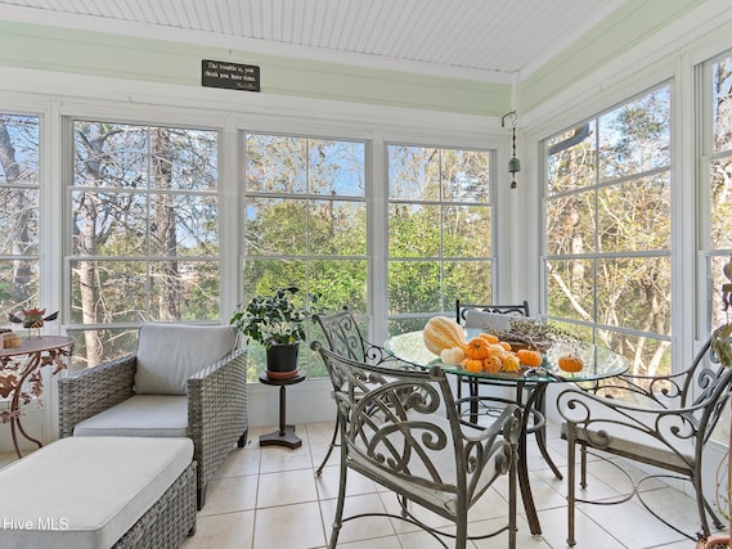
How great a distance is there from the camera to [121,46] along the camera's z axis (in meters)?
2.57

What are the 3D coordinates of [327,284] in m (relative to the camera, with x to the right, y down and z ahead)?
(-0.31, 0.08, 2.97)

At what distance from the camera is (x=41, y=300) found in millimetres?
2523

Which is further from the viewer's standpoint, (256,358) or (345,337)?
(256,358)

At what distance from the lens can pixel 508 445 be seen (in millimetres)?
1271

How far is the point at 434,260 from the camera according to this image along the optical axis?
125 inches

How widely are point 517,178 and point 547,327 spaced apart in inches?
68.2

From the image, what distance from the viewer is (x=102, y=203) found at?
2.63 metres

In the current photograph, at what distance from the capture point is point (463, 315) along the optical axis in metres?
3.00

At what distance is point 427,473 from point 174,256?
2.29 m

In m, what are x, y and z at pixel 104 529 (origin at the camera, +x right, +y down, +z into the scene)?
(-0.77, 0.75, 1.10)

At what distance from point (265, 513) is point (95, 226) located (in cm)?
221

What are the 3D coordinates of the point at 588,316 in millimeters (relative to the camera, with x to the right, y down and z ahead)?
(1583, 302, 2673)

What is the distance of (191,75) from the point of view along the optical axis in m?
2.68

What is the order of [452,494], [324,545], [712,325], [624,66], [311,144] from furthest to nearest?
[311,144], [624,66], [712,325], [324,545], [452,494]

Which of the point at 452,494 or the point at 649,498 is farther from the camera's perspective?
the point at 649,498

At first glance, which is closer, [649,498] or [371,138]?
[649,498]

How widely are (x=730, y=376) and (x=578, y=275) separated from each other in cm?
148

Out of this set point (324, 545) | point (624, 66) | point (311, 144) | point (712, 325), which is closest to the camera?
point (324, 545)

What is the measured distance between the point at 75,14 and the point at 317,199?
6.50 ft

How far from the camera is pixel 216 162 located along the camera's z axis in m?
2.80

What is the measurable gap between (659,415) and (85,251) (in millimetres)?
3397

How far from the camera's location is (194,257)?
2.74m
